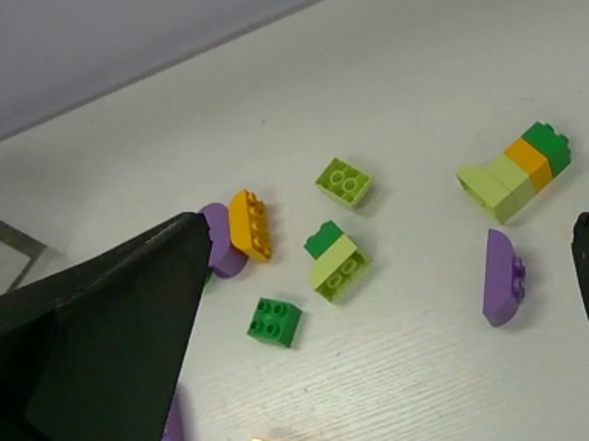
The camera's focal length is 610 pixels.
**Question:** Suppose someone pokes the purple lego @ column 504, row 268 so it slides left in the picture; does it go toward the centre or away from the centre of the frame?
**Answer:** toward the centre

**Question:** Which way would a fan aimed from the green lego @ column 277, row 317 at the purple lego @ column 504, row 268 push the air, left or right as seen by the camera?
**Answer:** right

